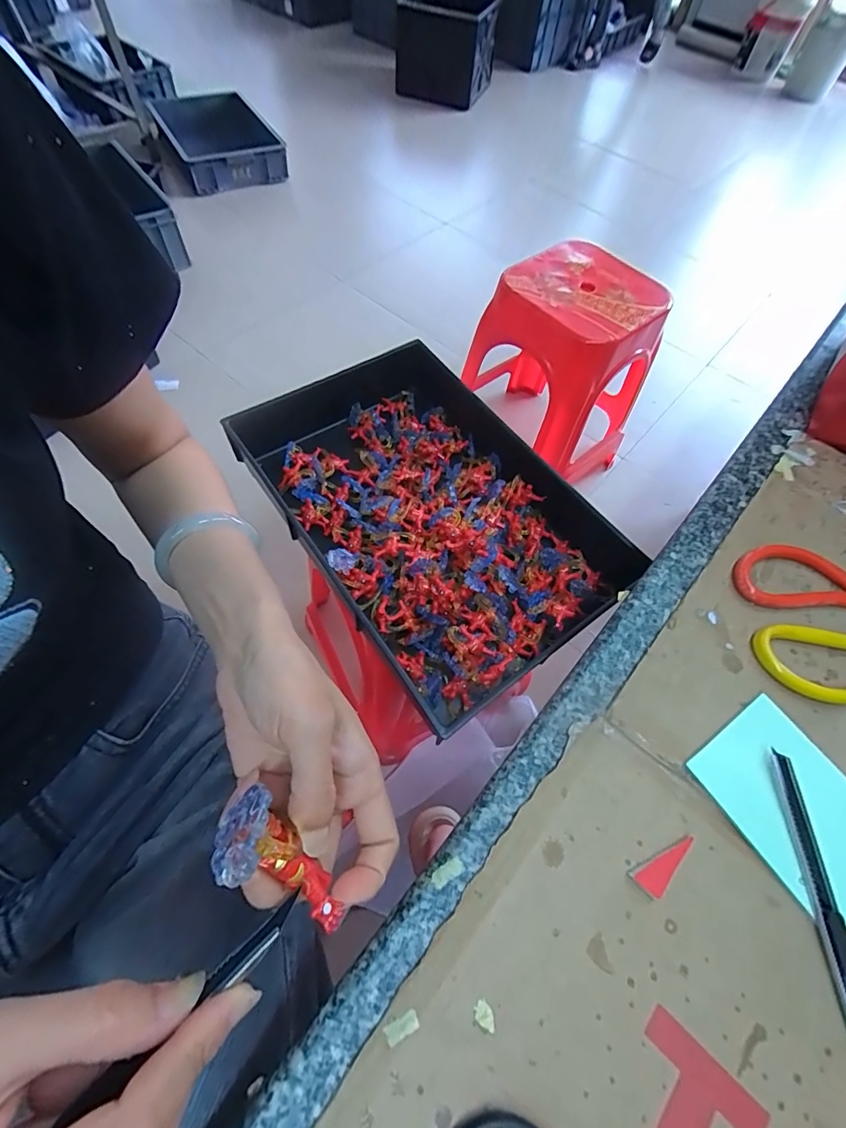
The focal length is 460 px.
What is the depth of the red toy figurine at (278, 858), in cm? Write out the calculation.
Edge pixels: (233, 795), (332, 932)
Actual size ≈ 6.5 cm
Size in pixels = √((332 − 233)² + (932 − 795)²) = 169 px
Distance from the camera = focal length × actual size ÷ size in pixels = 460 × 6.5 ÷ 169 = 17.7 cm
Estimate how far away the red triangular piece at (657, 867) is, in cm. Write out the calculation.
Edge pixels: (632, 880), (693, 839)
Actual size ≈ 3.9 cm
Size in pixels = √((693 − 632)² + (880 − 839)²) = 73 px
Distance from the camera = focal length × actual size ÷ size in pixels = 460 × 3.9 ÷ 73 = 24.6 cm
